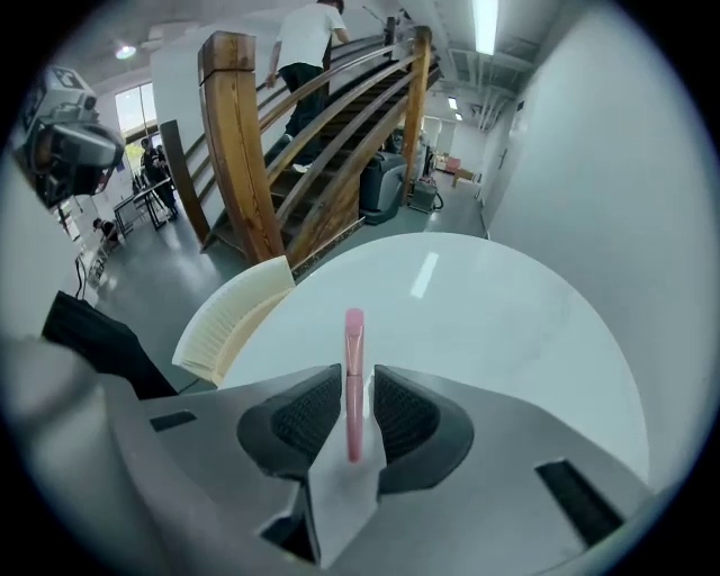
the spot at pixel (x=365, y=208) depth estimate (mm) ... 1709
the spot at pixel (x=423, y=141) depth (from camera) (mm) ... 1935
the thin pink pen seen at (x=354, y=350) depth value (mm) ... 132
